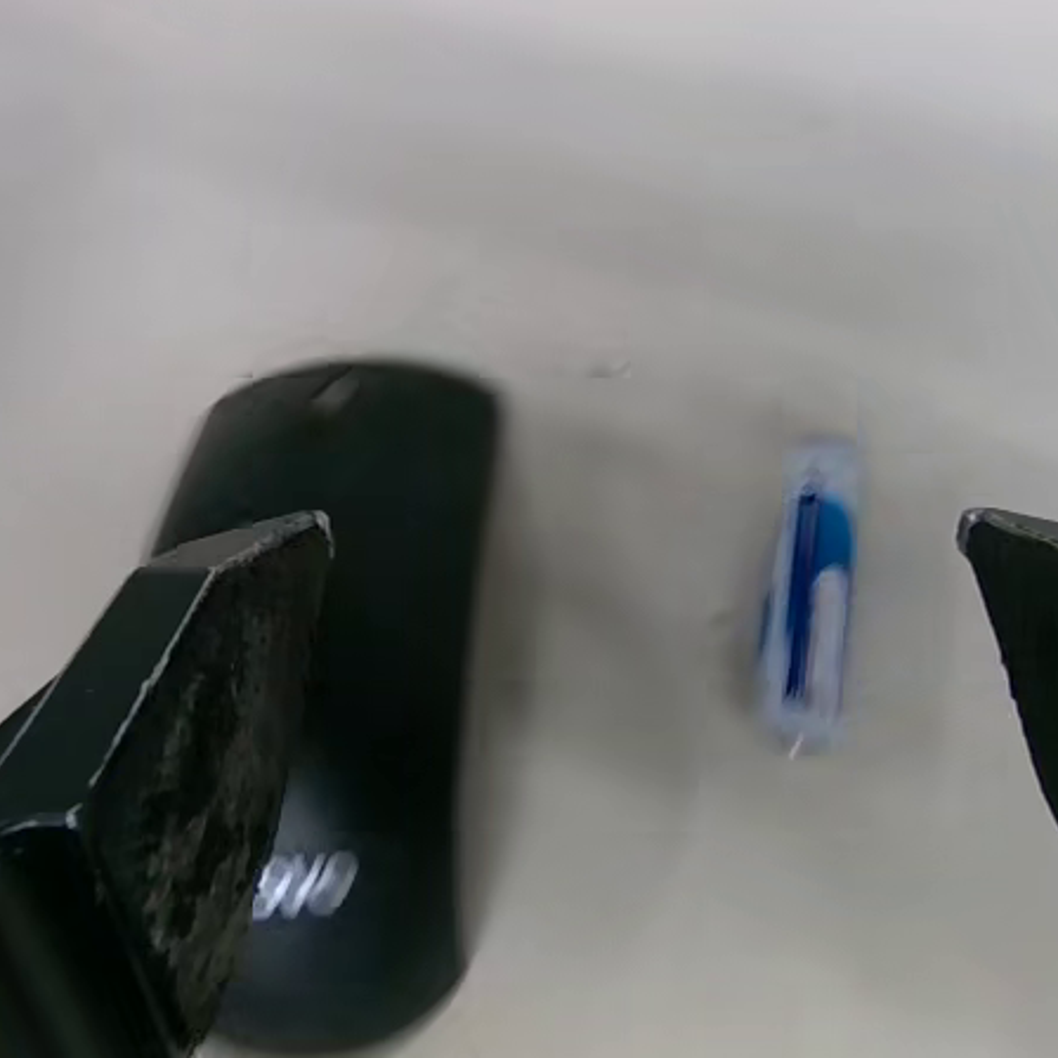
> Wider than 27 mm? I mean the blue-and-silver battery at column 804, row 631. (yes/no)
no
